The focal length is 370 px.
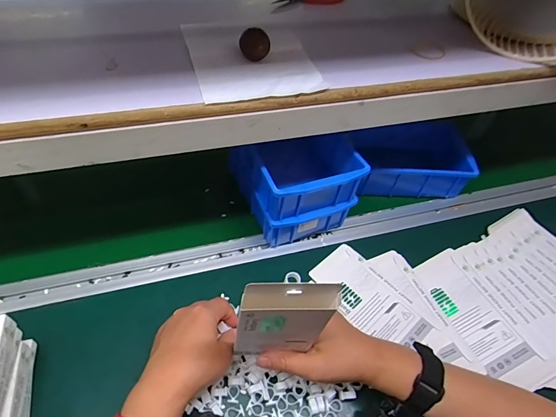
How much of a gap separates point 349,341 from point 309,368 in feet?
0.16

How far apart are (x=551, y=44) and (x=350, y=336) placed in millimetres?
428

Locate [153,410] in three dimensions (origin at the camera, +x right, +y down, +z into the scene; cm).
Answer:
(-10.3, 16.6, 29.8)

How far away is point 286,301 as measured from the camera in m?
0.29

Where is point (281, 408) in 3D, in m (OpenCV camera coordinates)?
(0.003, 0.211, 0.388)

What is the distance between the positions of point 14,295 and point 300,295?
376 mm

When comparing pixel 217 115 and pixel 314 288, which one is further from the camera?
pixel 217 115

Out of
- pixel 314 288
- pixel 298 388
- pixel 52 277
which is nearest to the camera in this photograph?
pixel 314 288

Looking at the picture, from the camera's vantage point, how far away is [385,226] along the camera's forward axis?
58.6 cm

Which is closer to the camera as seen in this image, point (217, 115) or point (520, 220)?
point (217, 115)

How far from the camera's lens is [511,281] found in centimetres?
48.6

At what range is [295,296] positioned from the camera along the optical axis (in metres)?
0.28

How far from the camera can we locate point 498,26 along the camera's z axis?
1.560 ft

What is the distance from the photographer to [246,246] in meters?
0.53

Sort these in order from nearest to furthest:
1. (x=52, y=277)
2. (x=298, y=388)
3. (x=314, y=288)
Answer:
(x=314, y=288) → (x=298, y=388) → (x=52, y=277)

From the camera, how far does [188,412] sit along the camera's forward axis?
0.37 metres

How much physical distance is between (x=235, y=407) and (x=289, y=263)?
18.3cm

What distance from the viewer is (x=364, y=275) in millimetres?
498

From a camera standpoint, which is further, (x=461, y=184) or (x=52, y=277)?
(x=461, y=184)

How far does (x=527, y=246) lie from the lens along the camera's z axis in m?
0.52

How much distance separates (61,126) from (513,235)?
575mm

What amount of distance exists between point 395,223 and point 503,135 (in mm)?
470

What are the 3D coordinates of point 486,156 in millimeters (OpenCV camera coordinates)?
(569, -143, 1027)
